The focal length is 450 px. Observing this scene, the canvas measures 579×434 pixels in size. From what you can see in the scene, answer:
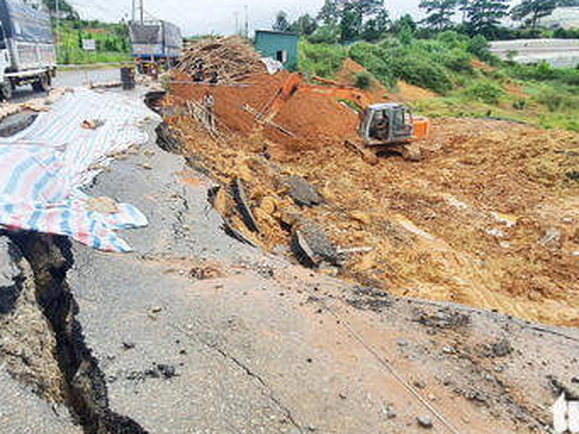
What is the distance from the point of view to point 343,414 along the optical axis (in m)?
2.48

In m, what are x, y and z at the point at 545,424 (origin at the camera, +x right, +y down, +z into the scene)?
(1.41, 1.18, 2.85)

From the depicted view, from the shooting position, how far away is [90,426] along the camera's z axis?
2065mm

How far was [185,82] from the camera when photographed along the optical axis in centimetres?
1377

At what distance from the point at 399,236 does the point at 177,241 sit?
4.09 m

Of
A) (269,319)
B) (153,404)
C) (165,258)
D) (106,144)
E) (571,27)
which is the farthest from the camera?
(571,27)

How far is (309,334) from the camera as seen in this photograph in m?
3.18

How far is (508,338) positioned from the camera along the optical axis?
12.1ft

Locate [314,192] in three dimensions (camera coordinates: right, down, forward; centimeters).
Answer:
(41, -46, 852)

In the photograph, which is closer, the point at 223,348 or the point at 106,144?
the point at 223,348

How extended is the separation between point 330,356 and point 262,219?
3851 mm

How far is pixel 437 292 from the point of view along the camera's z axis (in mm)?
5926

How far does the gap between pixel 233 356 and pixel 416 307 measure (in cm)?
183

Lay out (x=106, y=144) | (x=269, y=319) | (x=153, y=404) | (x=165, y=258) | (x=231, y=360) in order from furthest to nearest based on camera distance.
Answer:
(x=106, y=144)
(x=165, y=258)
(x=269, y=319)
(x=231, y=360)
(x=153, y=404)

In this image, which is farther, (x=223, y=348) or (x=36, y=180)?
(x=36, y=180)

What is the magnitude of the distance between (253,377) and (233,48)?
1533 centimetres

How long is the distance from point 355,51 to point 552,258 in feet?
80.1

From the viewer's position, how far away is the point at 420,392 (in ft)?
9.38

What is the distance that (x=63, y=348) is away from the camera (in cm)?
258

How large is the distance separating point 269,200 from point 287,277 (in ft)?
10.4

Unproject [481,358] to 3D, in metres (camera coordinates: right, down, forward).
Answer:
(1.28, 0.98, 3.38)

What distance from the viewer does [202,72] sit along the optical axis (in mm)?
14925

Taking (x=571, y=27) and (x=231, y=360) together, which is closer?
(x=231, y=360)
